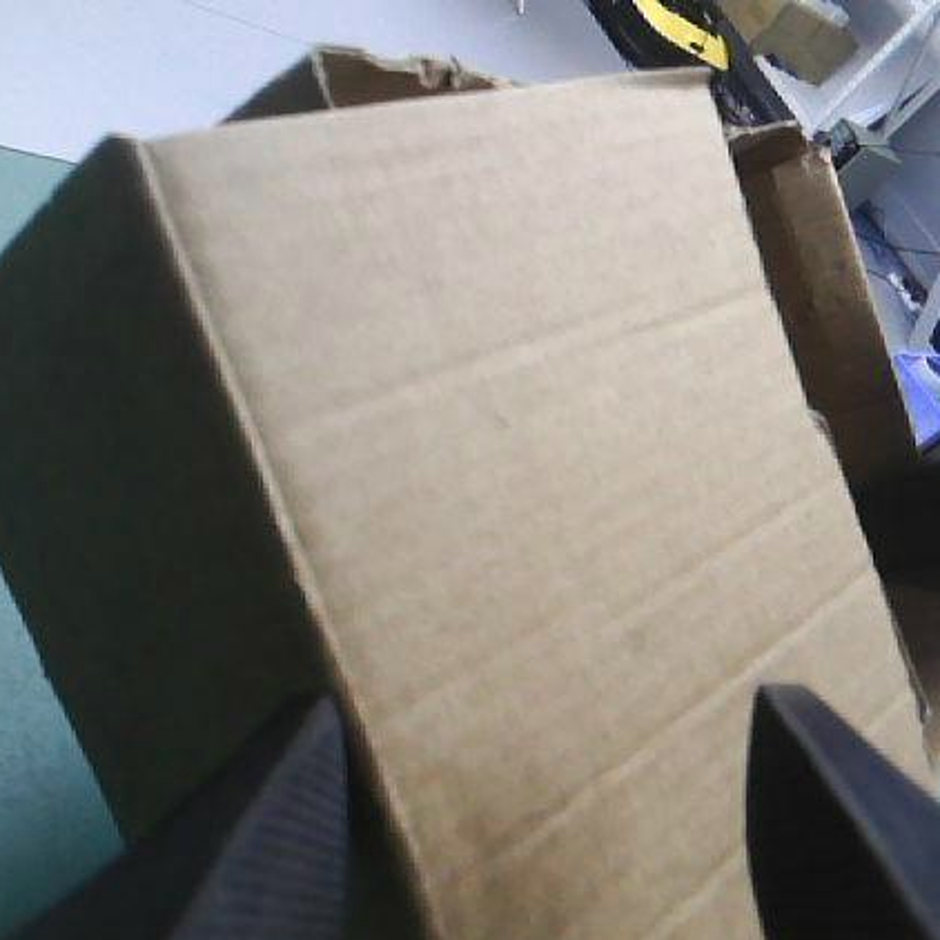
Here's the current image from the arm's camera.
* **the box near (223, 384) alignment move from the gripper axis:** left 1.4 in, up 1.6 in
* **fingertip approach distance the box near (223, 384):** 0.4 in
